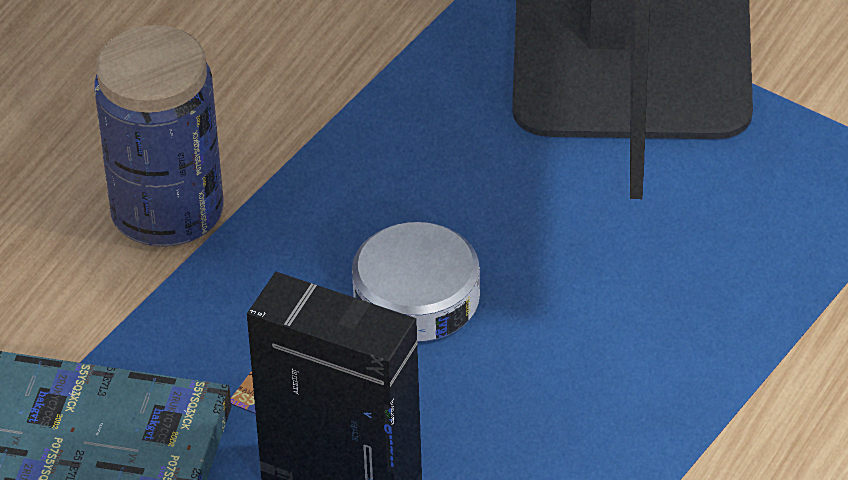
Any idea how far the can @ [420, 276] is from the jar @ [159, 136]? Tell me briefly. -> Roughly 0.6ft in a straight line.
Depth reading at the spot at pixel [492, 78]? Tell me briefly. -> About 7.9ft.
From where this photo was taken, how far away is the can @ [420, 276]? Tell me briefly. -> Looks like 7.3ft.
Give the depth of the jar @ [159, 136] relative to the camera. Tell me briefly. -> Around 7.3ft.
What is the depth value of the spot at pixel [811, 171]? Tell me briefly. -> Depth: 7.7ft.
